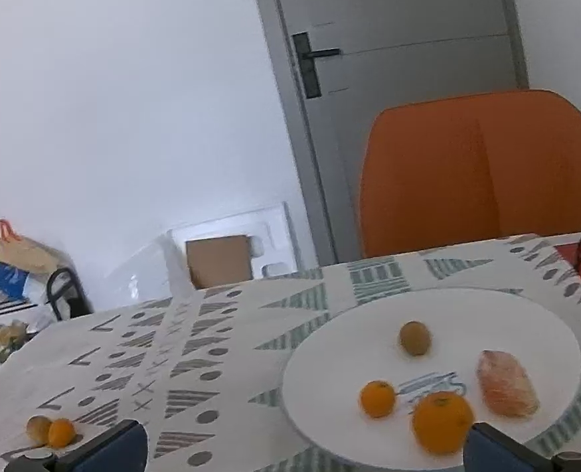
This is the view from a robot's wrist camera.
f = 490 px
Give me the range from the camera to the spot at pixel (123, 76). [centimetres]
roughly 174.4 cm
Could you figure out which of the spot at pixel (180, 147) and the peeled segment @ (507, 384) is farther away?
the spot at pixel (180, 147)
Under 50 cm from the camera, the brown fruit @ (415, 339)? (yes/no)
yes
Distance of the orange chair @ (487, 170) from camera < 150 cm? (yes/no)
yes
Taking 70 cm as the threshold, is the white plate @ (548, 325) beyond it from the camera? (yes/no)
no
